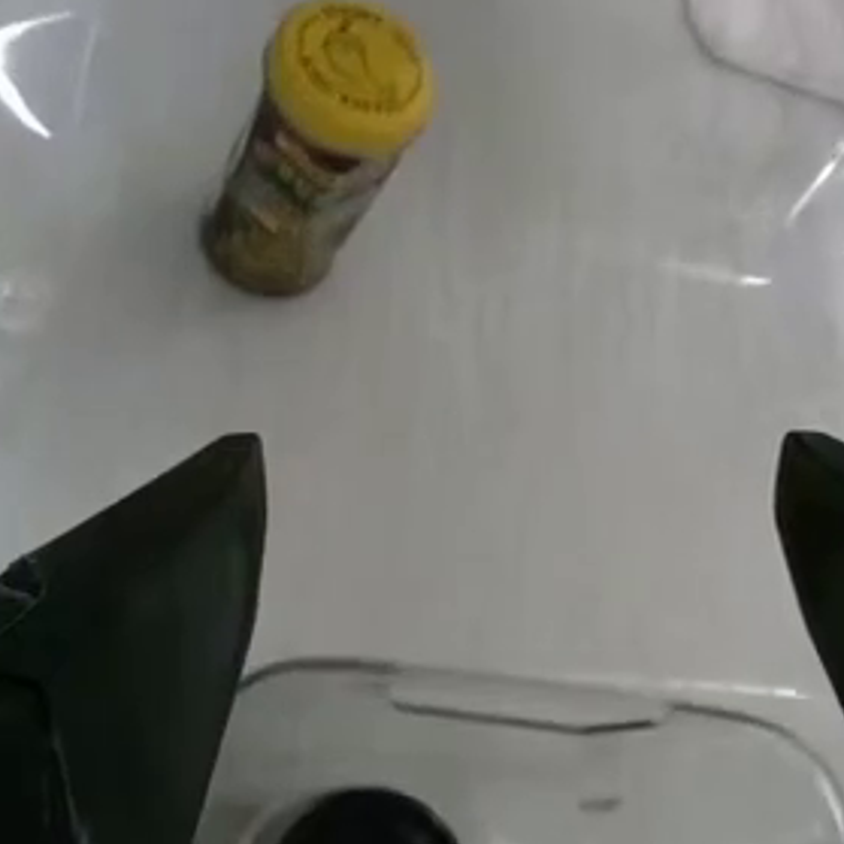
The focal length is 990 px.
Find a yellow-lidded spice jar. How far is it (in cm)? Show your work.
Position in the image: (340, 125)
Opposite edges: (252, 126), (385, 175)
Size in pixels = sqrt((385 - 252)^2 + (175 - 126)^2) = 142 px
Actual size: about 4.1 cm
Depth = focal length * actual size / size in pixels = 990 * 4.1 / 142 = 28.6 cm
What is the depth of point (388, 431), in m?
0.356
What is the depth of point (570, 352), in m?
0.404
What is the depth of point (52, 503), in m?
0.301
